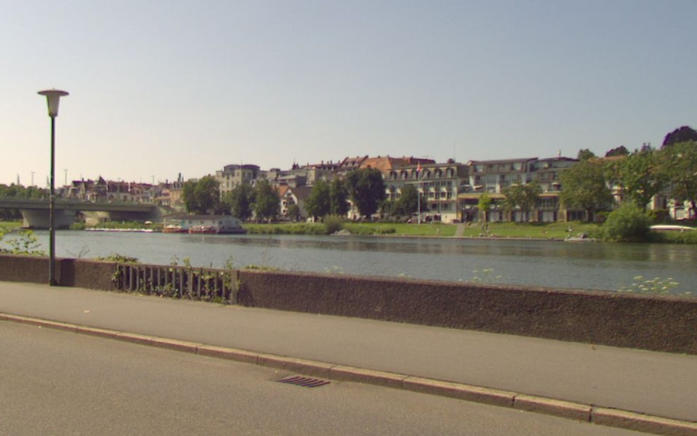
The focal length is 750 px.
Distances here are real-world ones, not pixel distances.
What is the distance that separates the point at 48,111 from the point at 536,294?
398 inches

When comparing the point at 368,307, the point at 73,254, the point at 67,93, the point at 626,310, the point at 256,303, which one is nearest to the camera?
the point at 626,310

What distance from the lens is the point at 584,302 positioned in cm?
927

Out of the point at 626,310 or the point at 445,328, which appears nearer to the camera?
the point at 626,310

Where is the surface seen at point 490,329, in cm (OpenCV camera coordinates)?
(171, 134, 983)

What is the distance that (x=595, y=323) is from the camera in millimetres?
9160

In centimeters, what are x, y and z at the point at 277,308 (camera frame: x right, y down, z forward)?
(-111, 135, 1157)

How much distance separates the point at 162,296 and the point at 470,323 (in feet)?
18.4

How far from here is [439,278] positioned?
10.5 metres

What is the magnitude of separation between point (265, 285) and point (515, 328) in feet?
12.7

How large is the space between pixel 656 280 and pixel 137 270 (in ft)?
27.0

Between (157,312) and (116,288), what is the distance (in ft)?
9.33

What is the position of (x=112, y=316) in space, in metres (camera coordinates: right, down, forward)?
(-3.47, 1.42, 10.62)

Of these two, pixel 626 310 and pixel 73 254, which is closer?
pixel 626 310

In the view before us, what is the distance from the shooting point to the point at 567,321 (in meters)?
9.33

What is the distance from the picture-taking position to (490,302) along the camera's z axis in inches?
386

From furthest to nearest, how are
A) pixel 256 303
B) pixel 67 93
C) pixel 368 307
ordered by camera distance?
pixel 67 93, pixel 256 303, pixel 368 307

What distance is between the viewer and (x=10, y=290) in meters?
13.9

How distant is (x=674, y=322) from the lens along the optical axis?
877cm

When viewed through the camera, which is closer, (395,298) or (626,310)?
(626,310)

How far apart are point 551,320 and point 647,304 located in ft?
3.43

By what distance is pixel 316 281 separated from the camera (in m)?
11.2

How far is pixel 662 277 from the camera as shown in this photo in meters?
10.1
